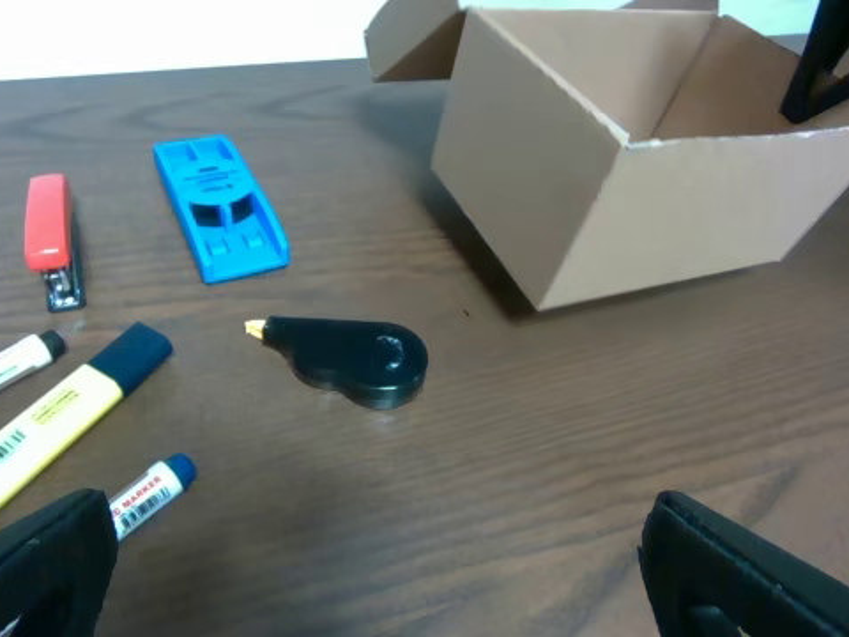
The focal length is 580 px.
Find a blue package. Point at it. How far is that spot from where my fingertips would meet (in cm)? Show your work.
Where the fingertips would meet: pixel (368, 522), depth ~ 9.5 cm
Blue package: pixel (221, 209), depth ~ 34.9 cm
Ahead = object depth - fingertip depth = 34.9 - 9.5 = 25.4 cm
Right of the fingertips ~ -9.2 cm
Down from the fingertips ~ -10.0 cm
Distance = sqrt(ahead**2 + right**2 + down**2) = sqrt(25.4**2 + (-9.2)**2 + (-10.0)**2) = 28.8 cm
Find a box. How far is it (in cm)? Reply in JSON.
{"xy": [630, 174], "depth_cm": 23.2}
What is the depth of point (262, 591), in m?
0.22
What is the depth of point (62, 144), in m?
0.44
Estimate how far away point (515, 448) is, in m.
0.27
